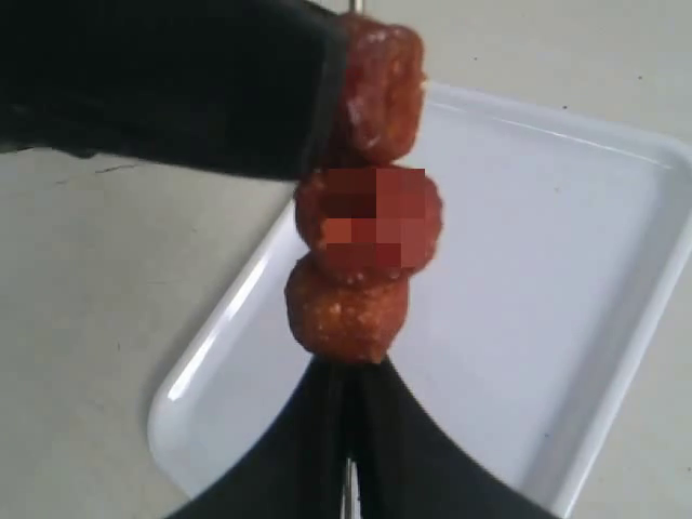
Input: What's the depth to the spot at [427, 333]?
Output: Around 25.9 cm.
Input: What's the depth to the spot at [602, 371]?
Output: Around 22.3 cm.
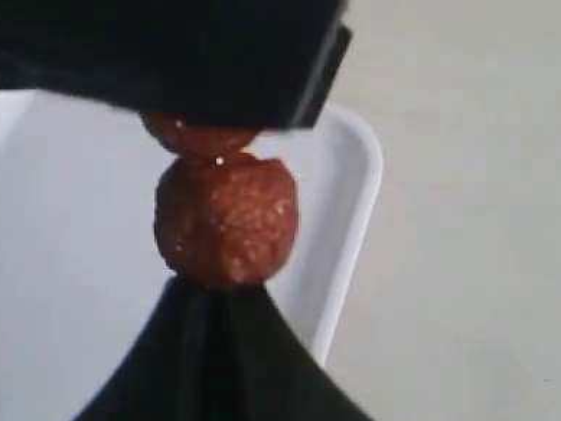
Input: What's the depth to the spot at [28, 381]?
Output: Around 28.0 cm.
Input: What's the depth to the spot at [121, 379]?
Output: Around 8.6 cm.
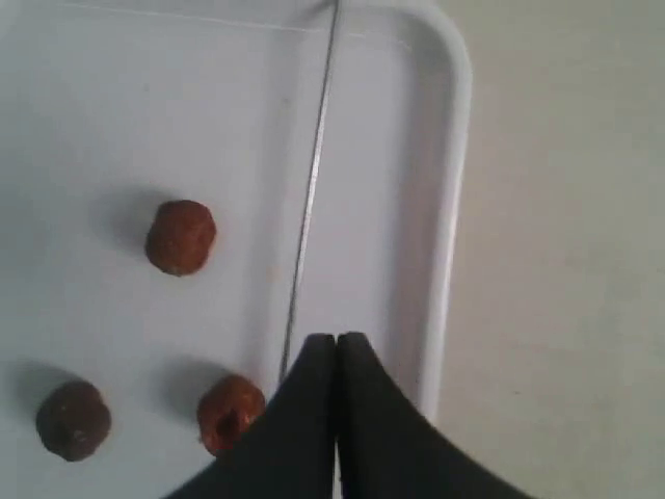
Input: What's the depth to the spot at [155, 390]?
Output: Around 20.5 cm.
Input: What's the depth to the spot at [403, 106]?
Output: Around 18.0 cm.
